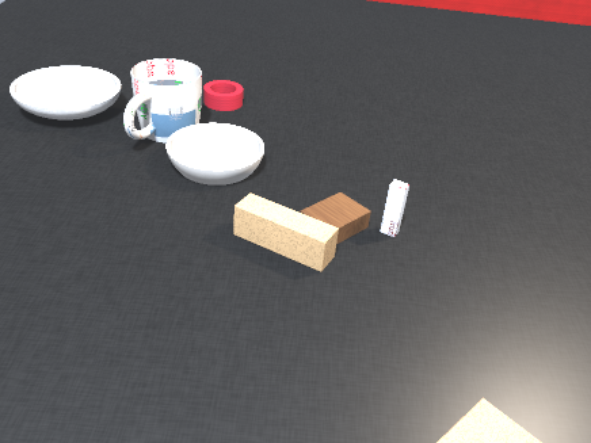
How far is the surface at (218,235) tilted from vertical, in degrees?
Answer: 90
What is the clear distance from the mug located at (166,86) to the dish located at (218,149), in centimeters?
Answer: 0.6
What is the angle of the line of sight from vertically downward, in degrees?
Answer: 54
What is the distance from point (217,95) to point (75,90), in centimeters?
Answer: 16.9
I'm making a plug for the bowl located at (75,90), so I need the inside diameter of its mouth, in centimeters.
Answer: 10.7
